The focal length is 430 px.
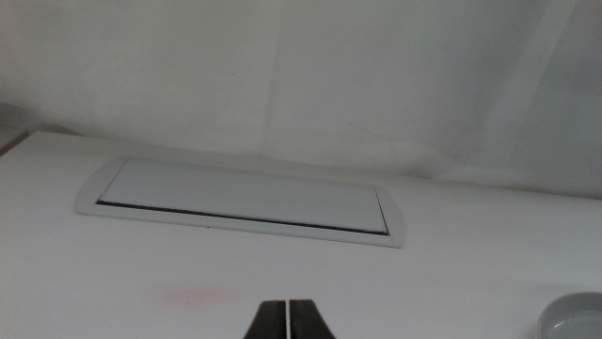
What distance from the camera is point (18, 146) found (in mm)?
500

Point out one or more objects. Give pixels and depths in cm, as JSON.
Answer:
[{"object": "bowl", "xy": [575, 315], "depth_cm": 37.0}]

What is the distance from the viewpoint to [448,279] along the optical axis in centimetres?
40.2

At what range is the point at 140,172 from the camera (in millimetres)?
490

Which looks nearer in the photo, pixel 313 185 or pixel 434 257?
pixel 434 257

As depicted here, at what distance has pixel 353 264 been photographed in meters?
0.402

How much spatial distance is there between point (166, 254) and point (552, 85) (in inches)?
19.00

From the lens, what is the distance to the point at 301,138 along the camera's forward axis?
54.7 centimetres

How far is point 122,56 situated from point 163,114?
8.0 cm

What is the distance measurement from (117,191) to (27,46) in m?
0.212

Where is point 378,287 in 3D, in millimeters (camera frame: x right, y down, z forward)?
(69, 104, 379)

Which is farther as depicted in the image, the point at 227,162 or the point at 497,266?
the point at 227,162

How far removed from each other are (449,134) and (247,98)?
0.843ft

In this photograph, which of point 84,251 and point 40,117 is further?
point 40,117

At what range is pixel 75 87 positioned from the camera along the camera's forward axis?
0.520 m

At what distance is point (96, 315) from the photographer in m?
0.308

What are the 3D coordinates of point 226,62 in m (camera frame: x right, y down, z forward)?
(-0.087, -0.125, 0.497)

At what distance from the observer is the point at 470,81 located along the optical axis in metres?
0.505
